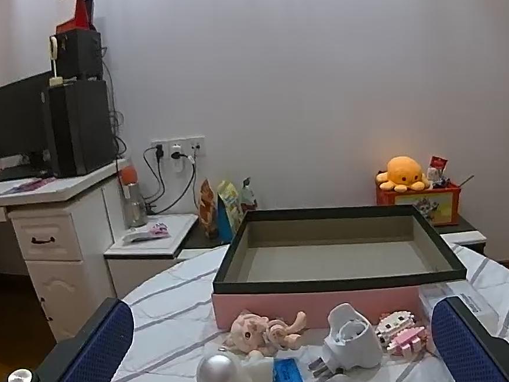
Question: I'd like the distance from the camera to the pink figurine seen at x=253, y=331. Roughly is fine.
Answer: 321 mm

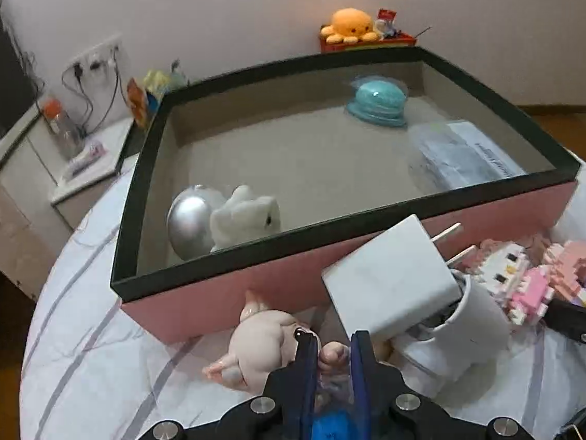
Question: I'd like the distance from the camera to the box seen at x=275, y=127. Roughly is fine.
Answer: 290 mm

